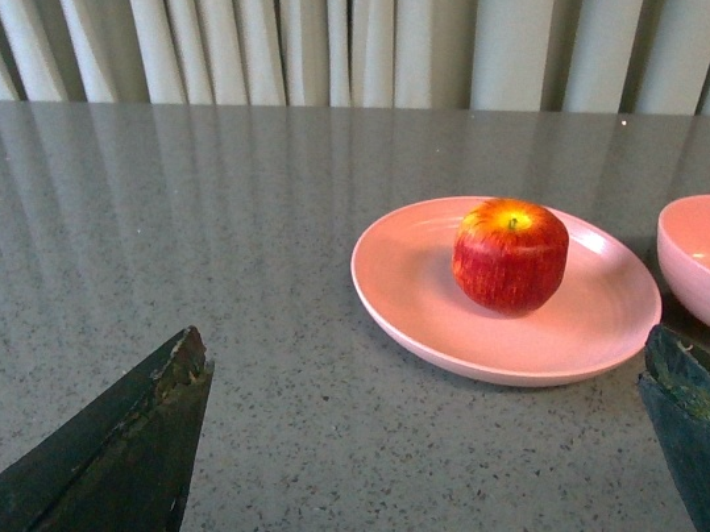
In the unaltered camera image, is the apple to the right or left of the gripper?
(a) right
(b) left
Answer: (a) right
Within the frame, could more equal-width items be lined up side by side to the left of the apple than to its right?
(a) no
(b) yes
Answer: (b) yes
